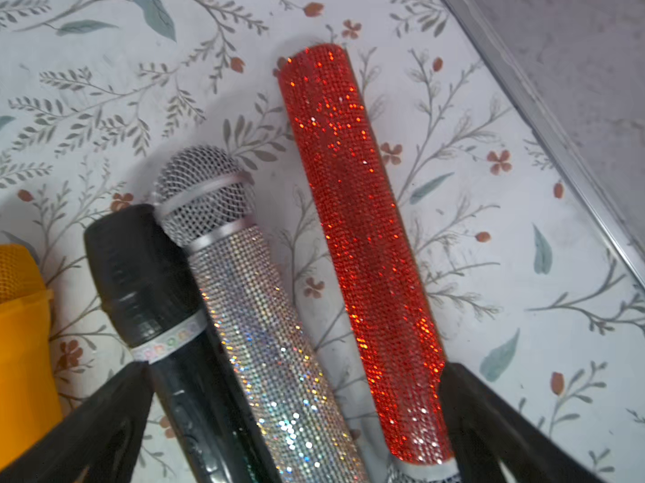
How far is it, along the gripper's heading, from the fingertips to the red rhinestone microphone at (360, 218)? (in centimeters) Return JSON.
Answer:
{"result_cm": 6.7}
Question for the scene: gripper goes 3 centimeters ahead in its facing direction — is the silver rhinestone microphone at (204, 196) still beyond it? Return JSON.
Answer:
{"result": true}
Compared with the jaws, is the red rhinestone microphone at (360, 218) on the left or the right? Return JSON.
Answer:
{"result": "right"}
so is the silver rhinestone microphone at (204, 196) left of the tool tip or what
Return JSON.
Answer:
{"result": true}
